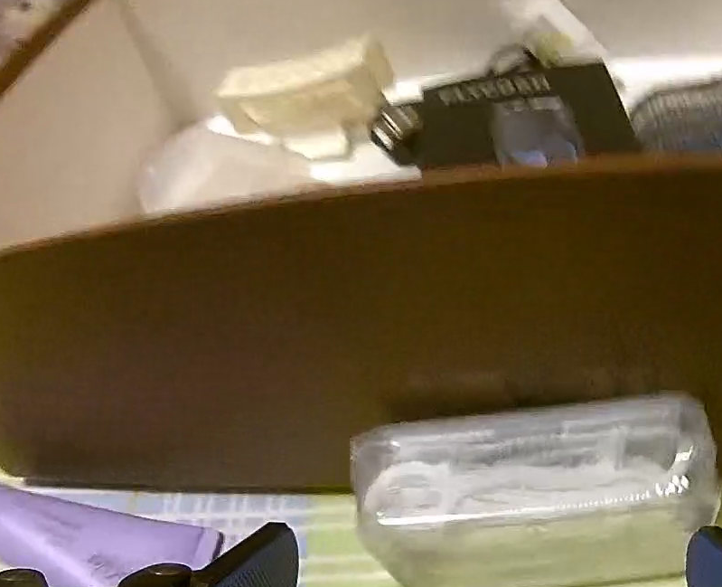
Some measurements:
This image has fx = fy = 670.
Question: Is the spot at (301, 40) located more distant from the camera compared to the spot at (538, 497)?
Answer: Yes.

Question: The spot at (521, 175) is how far from the camera?
Answer: 4.2 inches.

Question: Between the spot at (102, 141) and the spot at (632, 528), what's closest to the camera?
Answer: The spot at (632, 528).

Question: Quick check: how far is the spot at (538, 497) from the spot at (632, 528)?
Answer: 1.0 inches.

Question: Quick one: depth of the spot at (192, 236)?
Answer: 5.1 inches.

Question: Depth of the spot at (331, 88) from the viewer?
Answer: 12.3 inches.

Question: Q: distance between the spot at (521, 175) and the spot at (301, 40)?
Answer: 11.3 inches.

